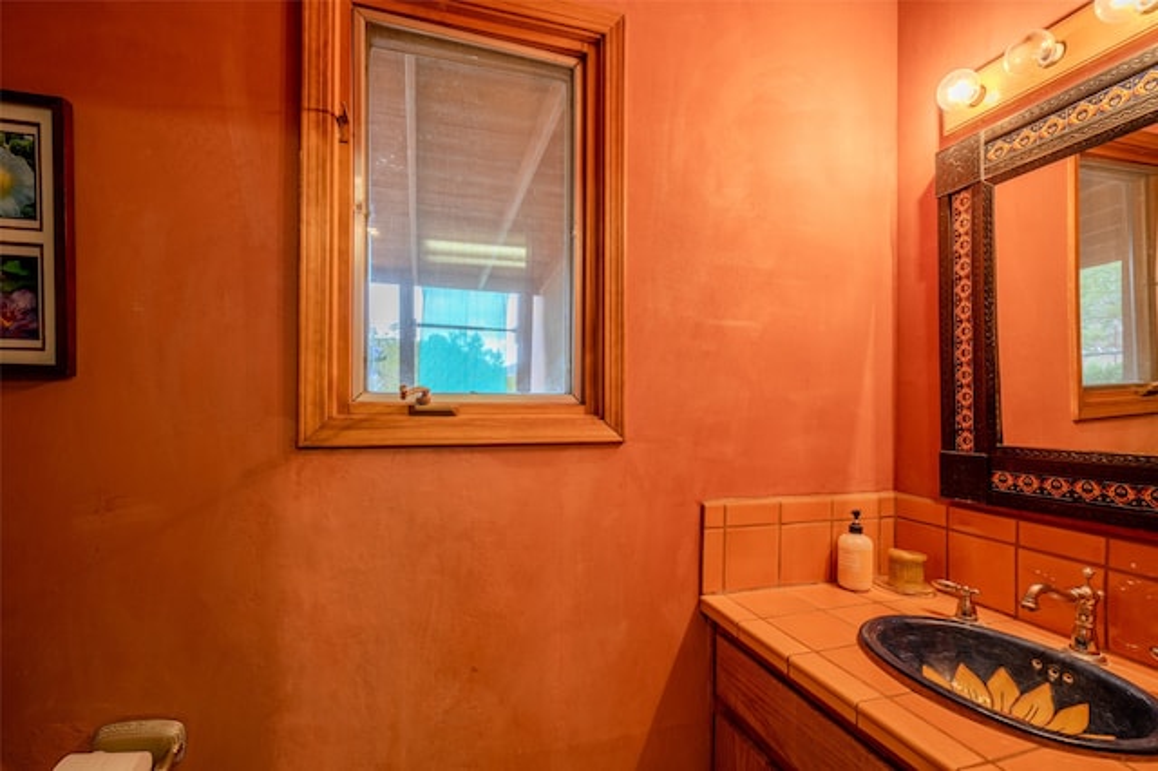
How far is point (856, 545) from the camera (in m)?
1.286
